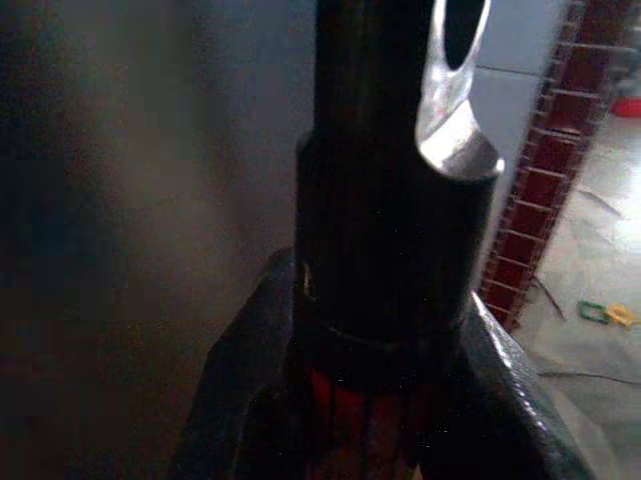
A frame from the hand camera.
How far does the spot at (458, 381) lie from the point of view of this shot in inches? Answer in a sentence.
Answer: It's 2.4 inches away.
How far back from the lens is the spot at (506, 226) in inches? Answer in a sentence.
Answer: I'd say 22.7 inches.
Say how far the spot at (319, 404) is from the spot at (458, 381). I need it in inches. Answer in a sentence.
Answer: I get 0.8 inches.
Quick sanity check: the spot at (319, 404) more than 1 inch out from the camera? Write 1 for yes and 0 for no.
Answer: 1
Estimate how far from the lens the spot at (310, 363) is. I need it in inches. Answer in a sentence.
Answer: The camera is 2.5 inches from the spot at (310, 363).
